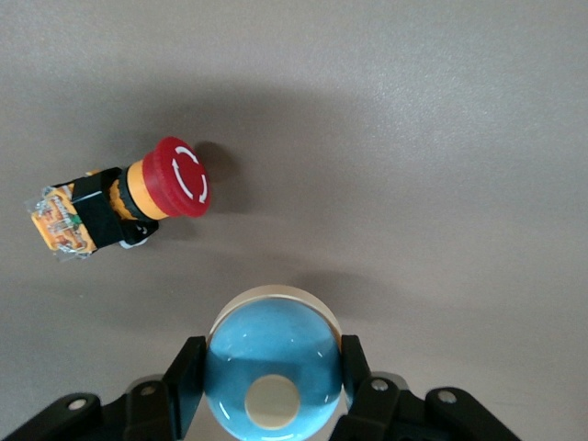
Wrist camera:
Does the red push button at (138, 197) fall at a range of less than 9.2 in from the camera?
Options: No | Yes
Yes

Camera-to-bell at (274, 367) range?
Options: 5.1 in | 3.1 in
5.1 in

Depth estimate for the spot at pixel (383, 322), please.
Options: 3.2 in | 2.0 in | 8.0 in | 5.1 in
8.0 in

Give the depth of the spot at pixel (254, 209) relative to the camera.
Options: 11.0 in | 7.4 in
7.4 in

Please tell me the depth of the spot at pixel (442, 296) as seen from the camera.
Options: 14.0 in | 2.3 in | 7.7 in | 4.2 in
7.7 in

